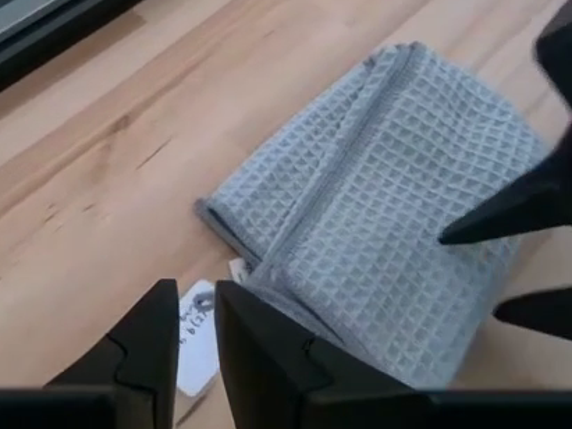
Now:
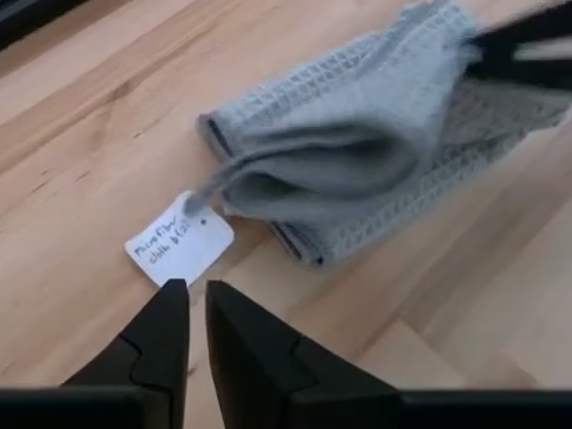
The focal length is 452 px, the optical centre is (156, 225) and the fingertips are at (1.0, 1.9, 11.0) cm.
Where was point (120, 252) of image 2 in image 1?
[126, 284]
